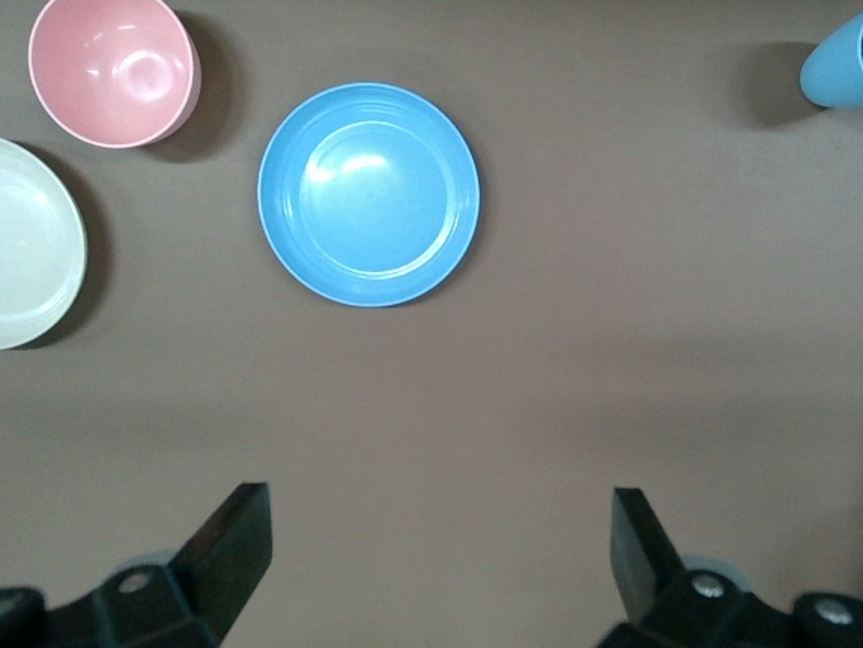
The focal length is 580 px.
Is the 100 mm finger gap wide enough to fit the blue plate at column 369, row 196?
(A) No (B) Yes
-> (A)
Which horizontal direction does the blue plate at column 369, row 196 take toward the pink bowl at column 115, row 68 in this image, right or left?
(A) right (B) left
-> (B)
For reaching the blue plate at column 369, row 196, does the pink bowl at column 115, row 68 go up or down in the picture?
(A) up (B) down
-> (B)
